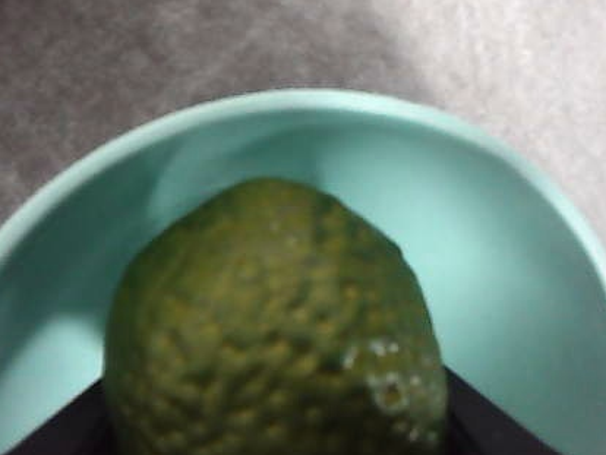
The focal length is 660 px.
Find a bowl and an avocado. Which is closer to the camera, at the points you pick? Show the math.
Bowl: at (514, 272), depth ~ 12.8 cm
Avocado: at (274, 375), depth ~ 7.4 cm
Comparison: 7.4 < 12.8
Closer: avocado
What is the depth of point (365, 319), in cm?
7.8
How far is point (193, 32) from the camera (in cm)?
14.5
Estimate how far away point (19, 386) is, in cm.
12.0
